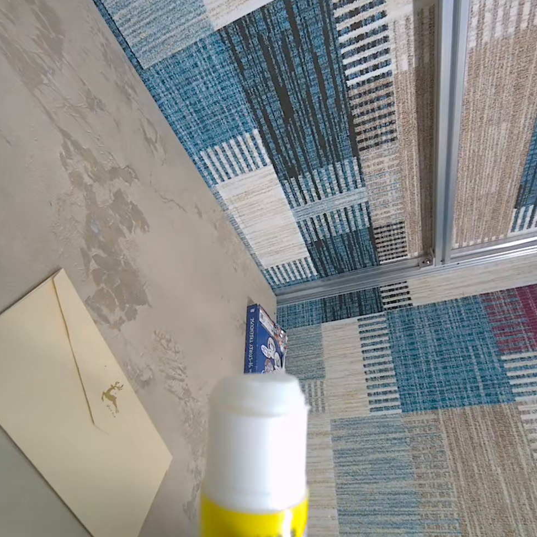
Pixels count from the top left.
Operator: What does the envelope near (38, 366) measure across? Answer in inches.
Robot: roughly 4.2in
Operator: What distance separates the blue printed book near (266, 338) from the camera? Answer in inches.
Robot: roughly 27.3in
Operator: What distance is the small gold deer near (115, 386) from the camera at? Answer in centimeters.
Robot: roughly 34.5cm
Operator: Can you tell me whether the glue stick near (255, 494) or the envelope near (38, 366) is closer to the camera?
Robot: the glue stick
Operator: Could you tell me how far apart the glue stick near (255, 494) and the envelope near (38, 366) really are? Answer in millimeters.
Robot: roughly 255mm
